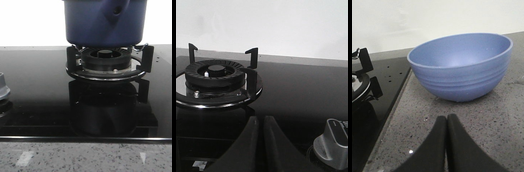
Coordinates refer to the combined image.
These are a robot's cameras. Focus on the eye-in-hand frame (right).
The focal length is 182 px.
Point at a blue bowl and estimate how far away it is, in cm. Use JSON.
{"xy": [461, 66], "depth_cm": 20.3}
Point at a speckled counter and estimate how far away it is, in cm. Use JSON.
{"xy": [513, 116], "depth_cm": 22.5}
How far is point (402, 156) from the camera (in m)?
0.194
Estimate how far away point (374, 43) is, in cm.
57.5
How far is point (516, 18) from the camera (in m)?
0.562
